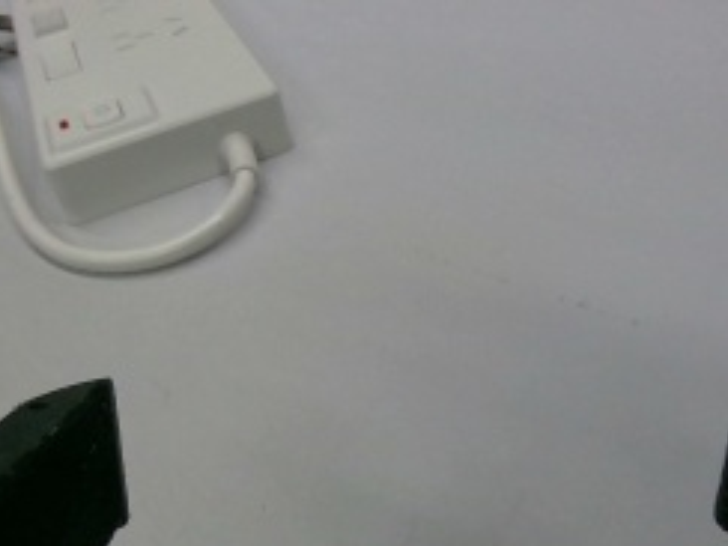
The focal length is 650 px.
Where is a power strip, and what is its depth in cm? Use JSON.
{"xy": [147, 82], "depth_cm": 24.2}
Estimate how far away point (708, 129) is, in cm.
22.6
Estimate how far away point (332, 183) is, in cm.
23.1
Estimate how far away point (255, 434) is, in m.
0.17
